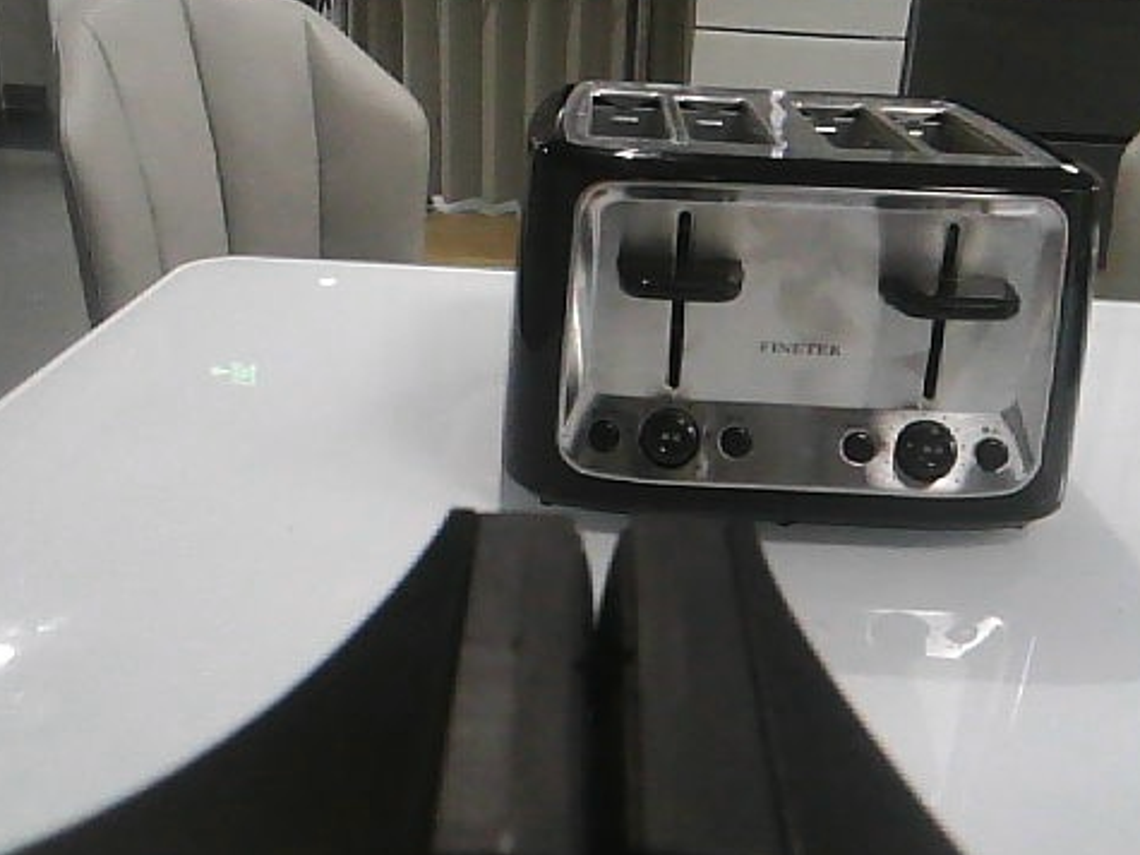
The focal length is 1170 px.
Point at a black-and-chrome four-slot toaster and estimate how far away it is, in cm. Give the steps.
Position in the image: (800, 308)
Edges: (516, 288), (1086, 324)
Apparent span = sqrt((1086 - 516)**2 + (324 - 288)**2) = 571 px
True span ~ 25.0 cm
Distance = focal length * true span / apparent span = 1170 * 25.0 / 571 = 51.2 cm
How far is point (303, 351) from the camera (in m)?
0.741
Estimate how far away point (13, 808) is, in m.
0.363
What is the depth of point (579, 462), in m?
0.528
